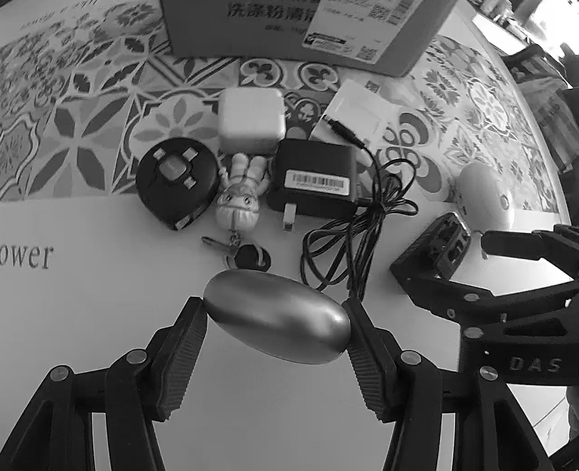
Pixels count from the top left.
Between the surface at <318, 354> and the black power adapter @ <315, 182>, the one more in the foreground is the surface at <318, 354>.
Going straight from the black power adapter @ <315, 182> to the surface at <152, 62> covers 198 mm.
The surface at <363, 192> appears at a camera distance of 201 mm.
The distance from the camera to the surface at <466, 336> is 84 mm.
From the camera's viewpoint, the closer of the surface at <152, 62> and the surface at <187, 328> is the surface at <187, 328>.
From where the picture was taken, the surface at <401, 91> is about 241 mm away.
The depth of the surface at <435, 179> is 218 mm.
